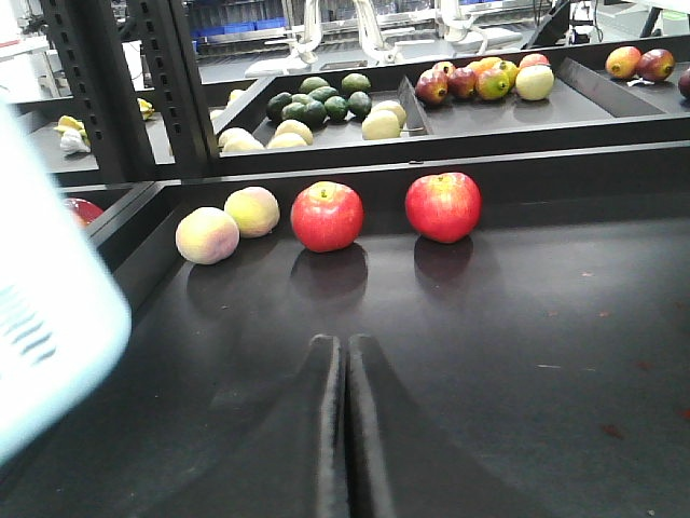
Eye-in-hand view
**Before the grasp: does the red apple near column 327, row 216 fit within a 20 cm grip aperture? Return JSON.**
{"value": true}

